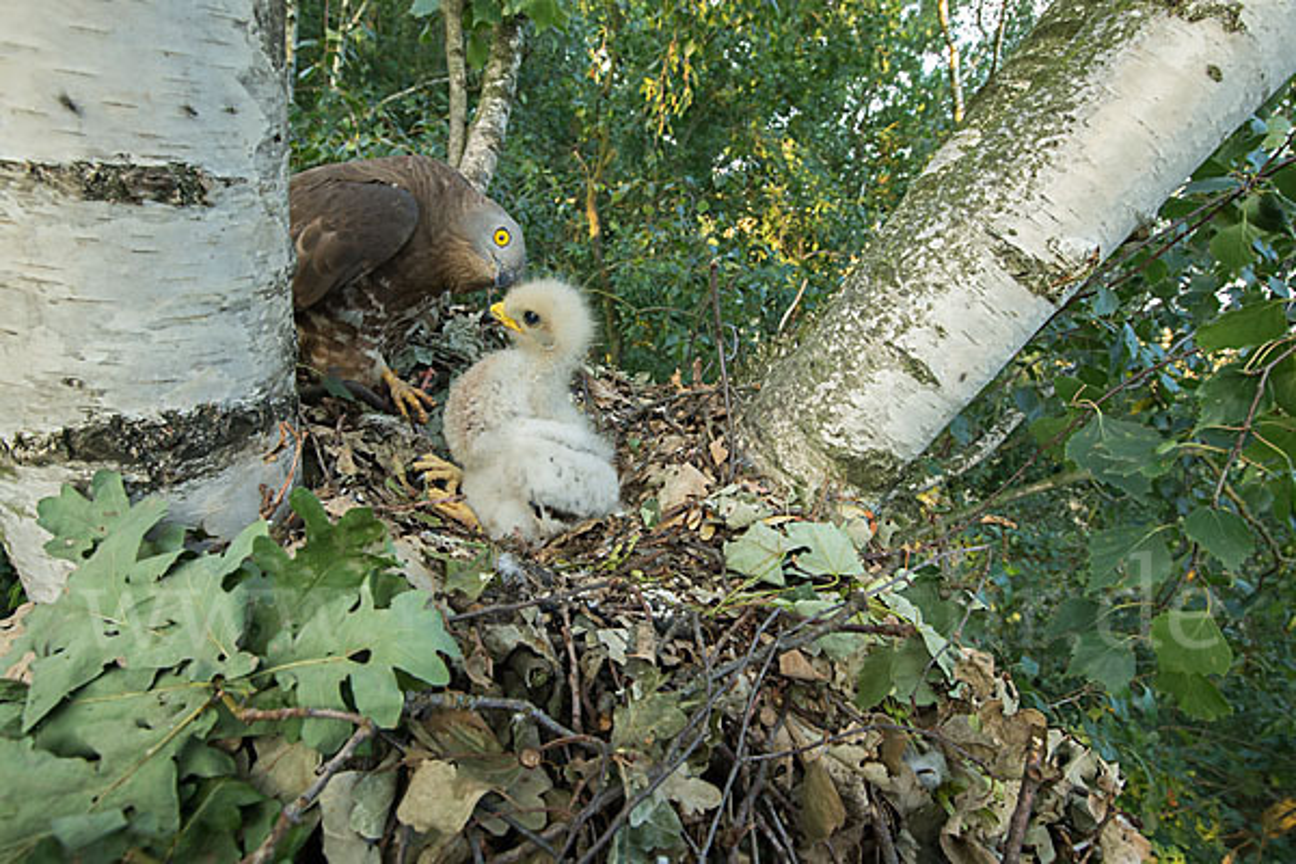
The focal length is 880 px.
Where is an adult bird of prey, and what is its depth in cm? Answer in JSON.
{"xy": [387, 260], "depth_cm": 86.5}
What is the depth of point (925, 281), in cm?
59.2
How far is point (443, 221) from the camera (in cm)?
89.2
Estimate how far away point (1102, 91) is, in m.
0.556
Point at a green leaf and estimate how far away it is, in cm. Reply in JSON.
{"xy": [137, 612], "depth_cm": 37.2}
